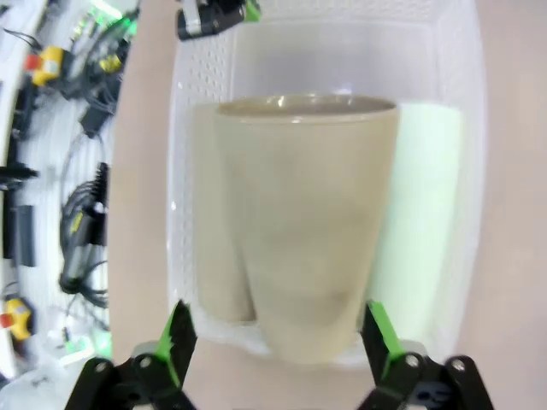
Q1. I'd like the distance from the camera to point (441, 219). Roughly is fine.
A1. 16 centimetres

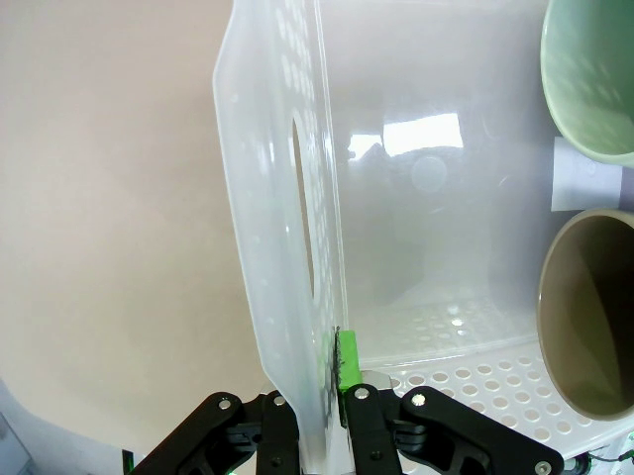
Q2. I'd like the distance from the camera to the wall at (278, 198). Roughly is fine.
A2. 7 centimetres

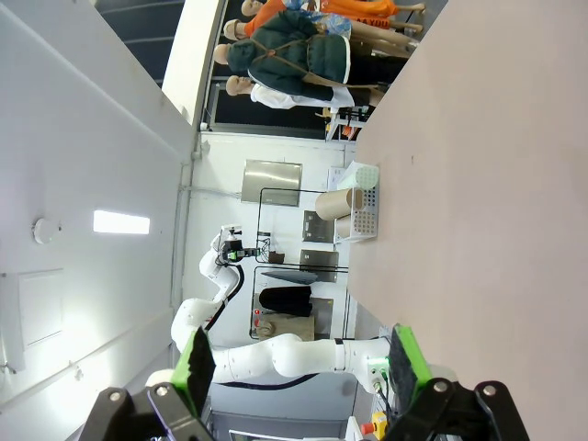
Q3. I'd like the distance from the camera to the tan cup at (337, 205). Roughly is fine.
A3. 94 centimetres

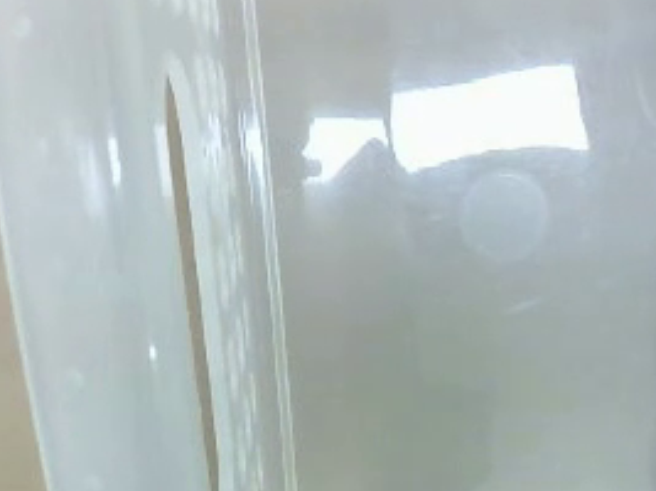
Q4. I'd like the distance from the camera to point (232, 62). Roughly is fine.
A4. 17 centimetres

